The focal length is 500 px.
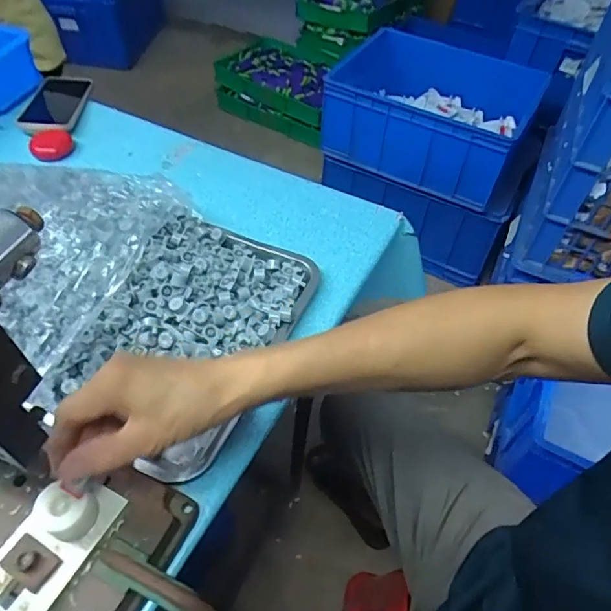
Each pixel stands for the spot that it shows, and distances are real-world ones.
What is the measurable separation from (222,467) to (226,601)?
69.5cm

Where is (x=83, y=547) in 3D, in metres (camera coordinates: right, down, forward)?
(-0.161, 0.176, 0.362)

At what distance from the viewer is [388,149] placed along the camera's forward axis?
1395 millimetres

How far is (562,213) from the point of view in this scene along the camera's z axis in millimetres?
950

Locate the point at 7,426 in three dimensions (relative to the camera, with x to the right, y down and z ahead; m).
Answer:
(-0.156, 0.063, 0.261)

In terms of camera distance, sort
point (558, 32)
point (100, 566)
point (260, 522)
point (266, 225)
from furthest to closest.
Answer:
point (558, 32)
point (260, 522)
point (266, 225)
point (100, 566)

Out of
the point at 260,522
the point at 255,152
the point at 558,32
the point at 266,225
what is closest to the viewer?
the point at 266,225

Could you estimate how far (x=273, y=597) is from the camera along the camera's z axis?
3.309 feet

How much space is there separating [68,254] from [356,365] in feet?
1.127

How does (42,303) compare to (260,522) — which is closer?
(42,303)

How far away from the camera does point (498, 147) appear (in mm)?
1264

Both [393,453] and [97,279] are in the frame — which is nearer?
[97,279]

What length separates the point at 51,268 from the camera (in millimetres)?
516

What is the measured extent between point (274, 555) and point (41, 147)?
885 millimetres

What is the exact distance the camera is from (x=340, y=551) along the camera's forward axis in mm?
1090

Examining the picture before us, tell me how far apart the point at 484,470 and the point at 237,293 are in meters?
0.383

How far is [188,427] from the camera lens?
0.332 metres

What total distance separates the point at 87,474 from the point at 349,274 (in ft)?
1.147

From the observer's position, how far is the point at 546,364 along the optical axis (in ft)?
1.233

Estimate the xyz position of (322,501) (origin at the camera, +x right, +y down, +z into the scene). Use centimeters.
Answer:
(3.9, 44.5, 113.4)

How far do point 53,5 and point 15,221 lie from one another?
2226mm

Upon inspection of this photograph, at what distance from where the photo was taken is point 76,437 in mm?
343

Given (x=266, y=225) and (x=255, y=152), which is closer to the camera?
(x=266, y=225)
